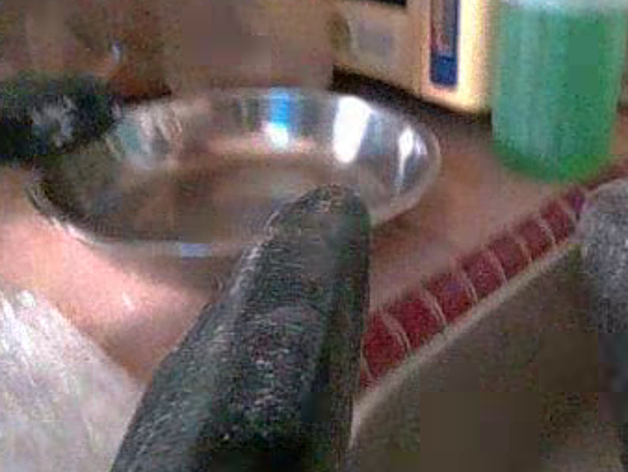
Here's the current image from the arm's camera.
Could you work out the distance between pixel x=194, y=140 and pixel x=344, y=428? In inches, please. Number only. 11.7
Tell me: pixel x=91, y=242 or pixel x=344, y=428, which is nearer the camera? pixel x=344, y=428
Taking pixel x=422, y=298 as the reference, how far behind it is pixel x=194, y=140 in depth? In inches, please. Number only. 3.5
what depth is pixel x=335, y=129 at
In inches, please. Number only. 13.6
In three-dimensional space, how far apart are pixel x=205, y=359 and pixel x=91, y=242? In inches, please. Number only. 7.9
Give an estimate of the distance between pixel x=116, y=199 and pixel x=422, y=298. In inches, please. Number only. 5.5
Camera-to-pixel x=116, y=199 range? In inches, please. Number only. 12.8
